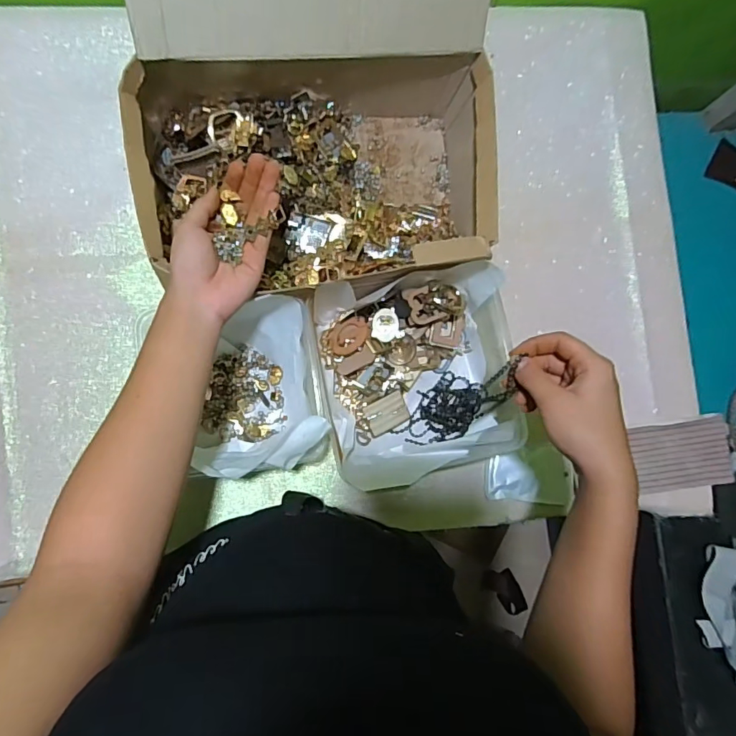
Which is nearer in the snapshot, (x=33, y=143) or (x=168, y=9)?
(x=168, y=9)

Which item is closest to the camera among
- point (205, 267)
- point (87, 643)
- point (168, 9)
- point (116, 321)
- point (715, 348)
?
point (87, 643)

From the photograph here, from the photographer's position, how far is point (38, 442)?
46.0 centimetres

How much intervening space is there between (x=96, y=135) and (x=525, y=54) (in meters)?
0.510

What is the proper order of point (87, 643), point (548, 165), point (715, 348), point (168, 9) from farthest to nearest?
point (715, 348), point (548, 165), point (168, 9), point (87, 643)

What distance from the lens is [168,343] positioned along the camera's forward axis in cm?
35.4

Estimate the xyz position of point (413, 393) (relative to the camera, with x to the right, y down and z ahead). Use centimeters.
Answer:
(4.7, 3.0, 54.3)

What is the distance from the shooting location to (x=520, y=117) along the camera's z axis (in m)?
0.617

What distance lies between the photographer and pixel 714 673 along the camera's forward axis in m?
0.692

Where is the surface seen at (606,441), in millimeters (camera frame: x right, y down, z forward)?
(168, 54, 353)

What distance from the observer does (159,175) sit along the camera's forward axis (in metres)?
0.495

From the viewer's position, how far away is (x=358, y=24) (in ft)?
1.506

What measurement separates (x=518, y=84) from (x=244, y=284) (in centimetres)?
45.3

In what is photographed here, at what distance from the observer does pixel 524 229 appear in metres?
0.603

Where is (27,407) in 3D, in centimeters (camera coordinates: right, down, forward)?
(-34.9, 4.1, 46.7)

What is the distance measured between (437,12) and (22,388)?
0.535 m

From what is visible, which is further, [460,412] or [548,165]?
[548,165]

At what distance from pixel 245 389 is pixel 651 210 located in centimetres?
52.3

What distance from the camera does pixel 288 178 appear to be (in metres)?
0.502

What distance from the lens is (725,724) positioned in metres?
0.689

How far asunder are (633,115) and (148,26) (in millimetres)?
547

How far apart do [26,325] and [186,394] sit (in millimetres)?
260

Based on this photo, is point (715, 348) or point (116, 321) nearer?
point (116, 321)
